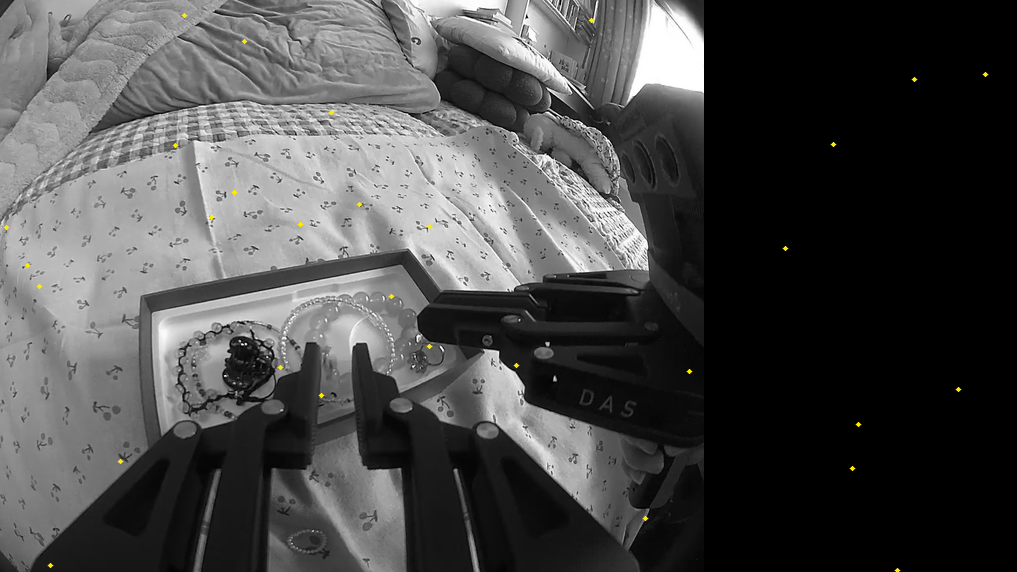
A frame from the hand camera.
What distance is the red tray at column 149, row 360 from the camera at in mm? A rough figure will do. 112
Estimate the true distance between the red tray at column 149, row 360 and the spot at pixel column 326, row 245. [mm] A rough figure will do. 172
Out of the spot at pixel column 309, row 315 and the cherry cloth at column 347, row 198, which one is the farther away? cherry cloth at column 347, row 198
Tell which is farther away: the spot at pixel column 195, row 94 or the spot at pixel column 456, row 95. spot at pixel column 456, row 95
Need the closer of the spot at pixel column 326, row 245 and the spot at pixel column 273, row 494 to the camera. spot at pixel column 273, row 494
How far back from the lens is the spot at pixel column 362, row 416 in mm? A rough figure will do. 78
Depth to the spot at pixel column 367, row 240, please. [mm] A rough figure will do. 263
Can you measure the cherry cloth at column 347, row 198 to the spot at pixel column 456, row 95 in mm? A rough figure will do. 709
